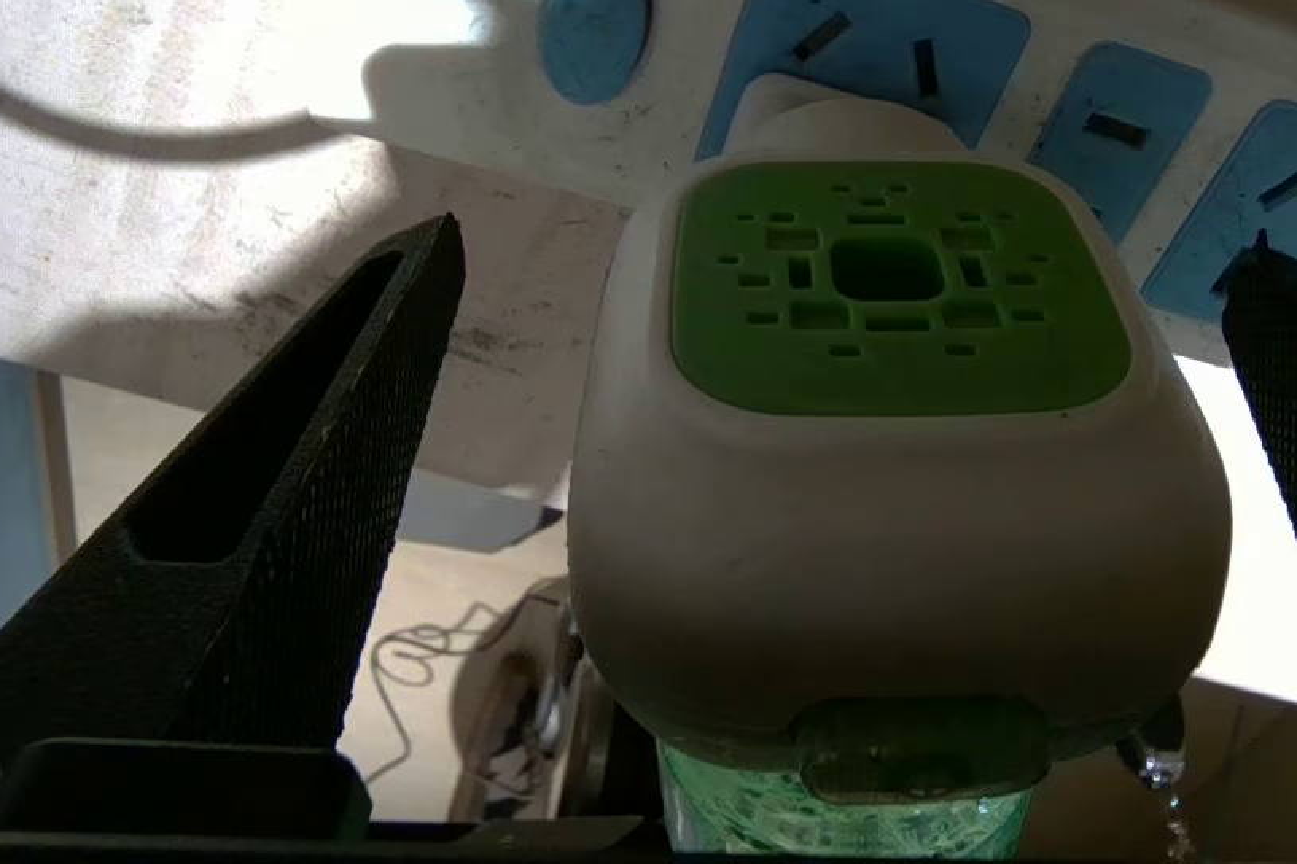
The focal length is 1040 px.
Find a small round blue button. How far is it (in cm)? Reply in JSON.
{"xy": [597, 2], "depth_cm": 12.6}
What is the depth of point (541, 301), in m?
0.174
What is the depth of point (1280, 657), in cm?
24.5
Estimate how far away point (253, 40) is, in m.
0.145
